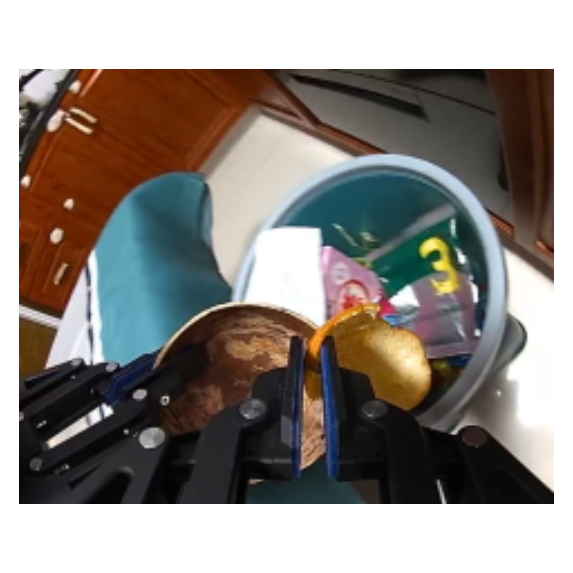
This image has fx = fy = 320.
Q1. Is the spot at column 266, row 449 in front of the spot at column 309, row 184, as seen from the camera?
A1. yes

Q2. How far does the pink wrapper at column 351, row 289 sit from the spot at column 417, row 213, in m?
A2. 0.092 m

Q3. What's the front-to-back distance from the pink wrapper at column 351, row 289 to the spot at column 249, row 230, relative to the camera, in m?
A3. 0.748 m

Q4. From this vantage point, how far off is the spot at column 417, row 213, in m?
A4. 0.266 m

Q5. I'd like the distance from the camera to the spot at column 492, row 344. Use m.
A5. 0.154 m

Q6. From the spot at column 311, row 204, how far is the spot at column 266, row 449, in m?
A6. 0.258 m

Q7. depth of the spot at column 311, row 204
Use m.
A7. 0.298 m

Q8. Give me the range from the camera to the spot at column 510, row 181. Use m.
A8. 0.310 m

